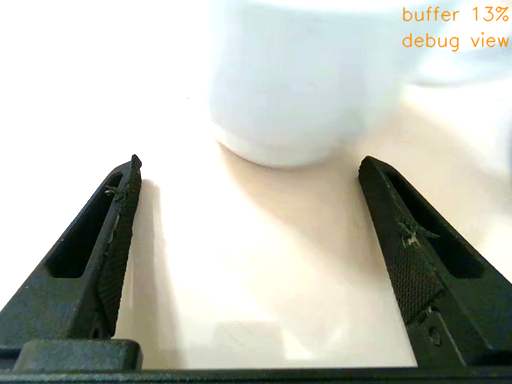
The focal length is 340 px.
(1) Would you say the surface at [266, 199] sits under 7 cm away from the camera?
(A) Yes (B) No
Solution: B
